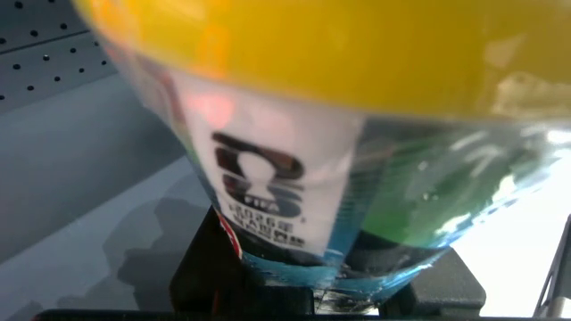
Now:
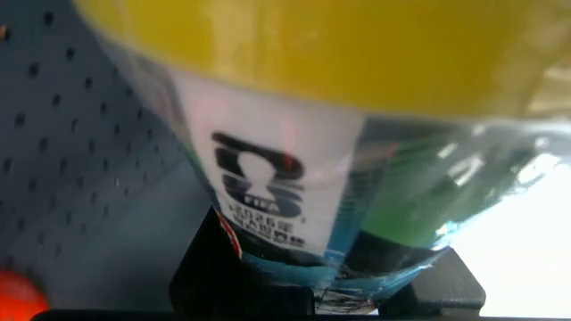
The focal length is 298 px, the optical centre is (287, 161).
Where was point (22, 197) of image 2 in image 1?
out of view
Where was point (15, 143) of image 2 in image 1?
out of view
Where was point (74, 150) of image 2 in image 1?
out of view
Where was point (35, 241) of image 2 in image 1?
out of view
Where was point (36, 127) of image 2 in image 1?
out of view
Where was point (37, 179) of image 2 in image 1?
out of view
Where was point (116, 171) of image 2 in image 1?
[29, 47]
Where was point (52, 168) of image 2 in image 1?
out of view
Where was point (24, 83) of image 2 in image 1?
out of view
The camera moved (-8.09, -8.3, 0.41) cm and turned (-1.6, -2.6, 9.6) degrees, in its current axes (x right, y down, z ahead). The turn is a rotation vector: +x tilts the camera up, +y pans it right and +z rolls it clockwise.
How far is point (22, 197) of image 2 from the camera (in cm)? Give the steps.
Same point in image 1: out of view, so can't triangulate
Estimated depth ~ 22.7 cm
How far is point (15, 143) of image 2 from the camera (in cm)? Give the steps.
Same point in image 1: out of view, so can't triangulate
Estimated depth ~ 20.7 cm
